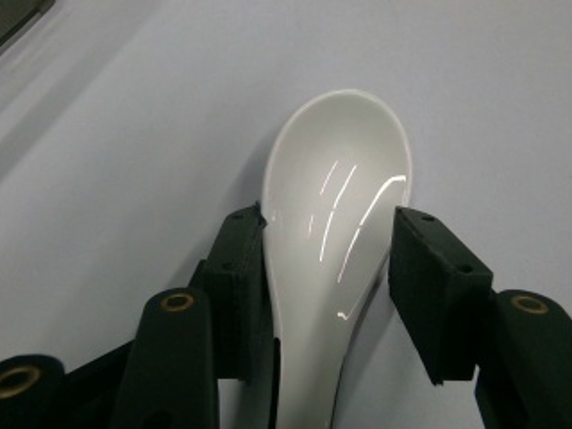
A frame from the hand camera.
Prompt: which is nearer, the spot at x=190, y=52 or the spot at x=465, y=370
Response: the spot at x=465, y=370

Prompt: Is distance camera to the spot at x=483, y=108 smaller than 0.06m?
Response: nope

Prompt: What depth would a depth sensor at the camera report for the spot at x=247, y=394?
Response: 0.09m

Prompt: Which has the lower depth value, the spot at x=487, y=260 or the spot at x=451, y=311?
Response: the spot at x=451, y=311

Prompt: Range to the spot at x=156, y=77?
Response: 0.13m

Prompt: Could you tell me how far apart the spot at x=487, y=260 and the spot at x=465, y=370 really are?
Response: 0.05m

